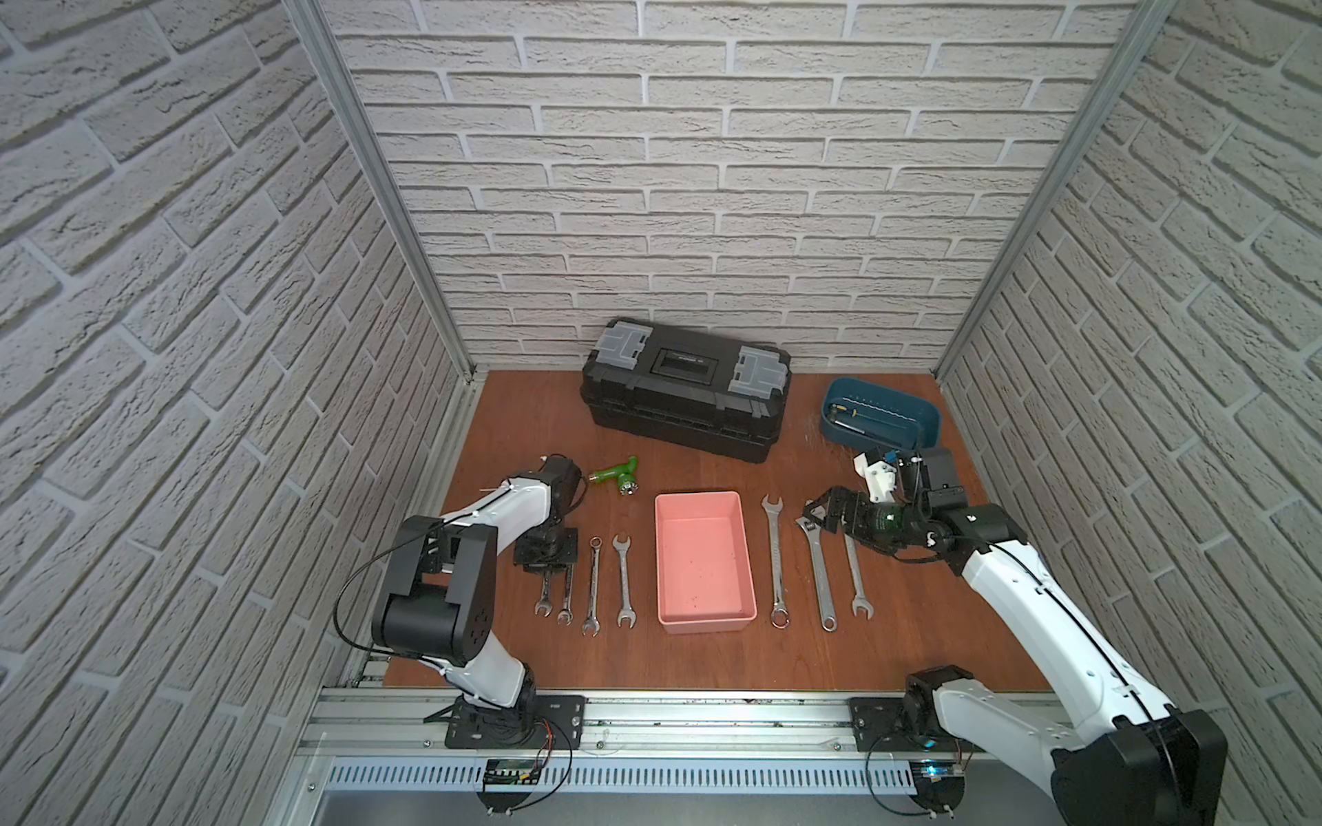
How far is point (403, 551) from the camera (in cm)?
48.1
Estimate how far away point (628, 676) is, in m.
0.806
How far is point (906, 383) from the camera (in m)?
1.216
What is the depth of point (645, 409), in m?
1.005
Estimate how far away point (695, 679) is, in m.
0.801
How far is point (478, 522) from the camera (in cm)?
52.6
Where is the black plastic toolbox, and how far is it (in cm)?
(644, 380), 97.2 cm
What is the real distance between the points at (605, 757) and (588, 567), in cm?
29.4
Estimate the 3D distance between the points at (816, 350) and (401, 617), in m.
1.027
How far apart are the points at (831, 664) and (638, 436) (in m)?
0.573
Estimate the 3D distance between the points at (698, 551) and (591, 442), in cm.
34.5
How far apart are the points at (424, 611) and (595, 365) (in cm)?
60.7
